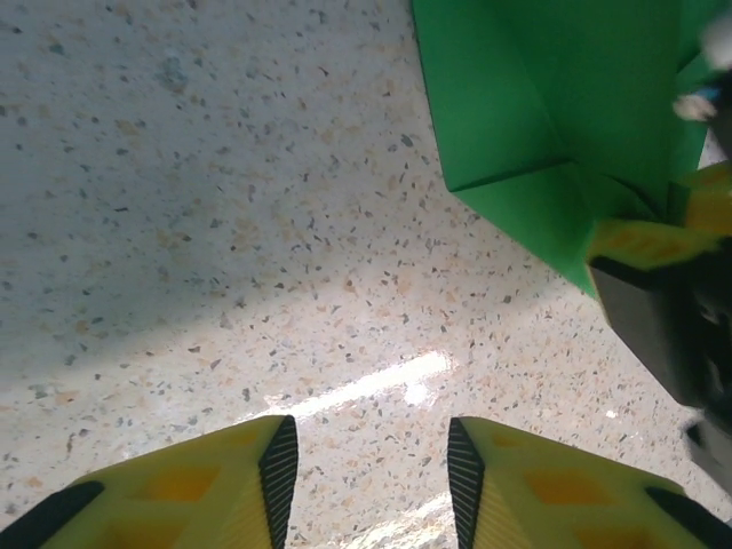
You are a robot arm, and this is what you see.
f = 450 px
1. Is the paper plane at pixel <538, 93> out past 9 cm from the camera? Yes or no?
yes
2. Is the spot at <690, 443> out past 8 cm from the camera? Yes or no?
yes
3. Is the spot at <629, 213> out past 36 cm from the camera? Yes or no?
no
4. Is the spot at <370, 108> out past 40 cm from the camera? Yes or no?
no
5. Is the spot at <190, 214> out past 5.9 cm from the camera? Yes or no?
yes
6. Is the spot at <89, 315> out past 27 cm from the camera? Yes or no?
no
